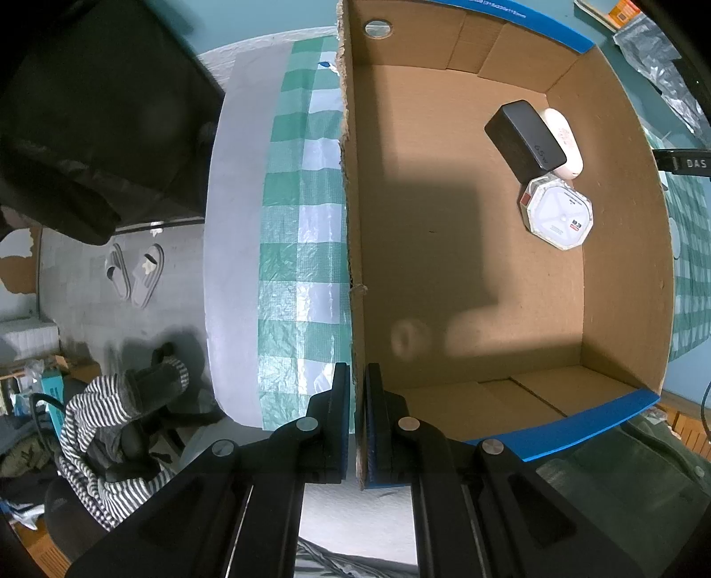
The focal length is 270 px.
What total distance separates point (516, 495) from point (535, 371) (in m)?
0.191

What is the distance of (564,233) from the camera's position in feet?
0.557

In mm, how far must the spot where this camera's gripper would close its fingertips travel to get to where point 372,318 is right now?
74

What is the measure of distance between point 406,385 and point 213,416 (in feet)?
3.255

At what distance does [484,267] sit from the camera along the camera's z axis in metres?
0.195

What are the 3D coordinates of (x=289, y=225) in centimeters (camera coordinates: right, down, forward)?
(-4.9, -5.7, 20.0)

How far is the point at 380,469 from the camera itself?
65mm

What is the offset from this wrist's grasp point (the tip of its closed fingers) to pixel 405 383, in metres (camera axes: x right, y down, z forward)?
(0.040, 0.031, 0.071)

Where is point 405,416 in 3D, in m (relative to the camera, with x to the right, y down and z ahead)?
(0.018, 0.041, 0.088)

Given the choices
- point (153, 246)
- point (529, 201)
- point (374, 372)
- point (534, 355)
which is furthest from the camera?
point (153, 246)

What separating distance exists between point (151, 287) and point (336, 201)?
109.9cm

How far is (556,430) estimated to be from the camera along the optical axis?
9.9 centimetres

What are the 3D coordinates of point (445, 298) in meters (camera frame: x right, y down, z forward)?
(0.070, -0.001, 0.198)

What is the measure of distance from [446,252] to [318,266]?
97mm

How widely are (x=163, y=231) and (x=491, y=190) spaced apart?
1.162 meters

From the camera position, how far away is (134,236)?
90.8cm

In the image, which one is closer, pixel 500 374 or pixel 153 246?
pixel 500 374

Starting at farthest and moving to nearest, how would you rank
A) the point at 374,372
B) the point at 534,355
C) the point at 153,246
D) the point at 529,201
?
1. the point at 153,246
2. the point at 534,355
3. the point at 529,201
4. the point at 374,372

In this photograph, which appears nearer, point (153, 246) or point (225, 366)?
point (225, 366)

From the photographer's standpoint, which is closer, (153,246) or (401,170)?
(401,170)

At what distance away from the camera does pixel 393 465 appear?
0.221 ft

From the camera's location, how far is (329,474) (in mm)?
65

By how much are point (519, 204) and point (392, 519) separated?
1.760 ft

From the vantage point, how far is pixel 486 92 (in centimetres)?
18.4

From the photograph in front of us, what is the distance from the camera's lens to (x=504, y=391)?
17.5 centimetres

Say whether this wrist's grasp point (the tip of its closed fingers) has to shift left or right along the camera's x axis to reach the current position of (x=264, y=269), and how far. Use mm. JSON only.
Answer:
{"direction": "left", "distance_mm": 69}

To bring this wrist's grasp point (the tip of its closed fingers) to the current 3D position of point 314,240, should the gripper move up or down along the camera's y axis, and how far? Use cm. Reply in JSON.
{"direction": "up", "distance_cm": 7.9}
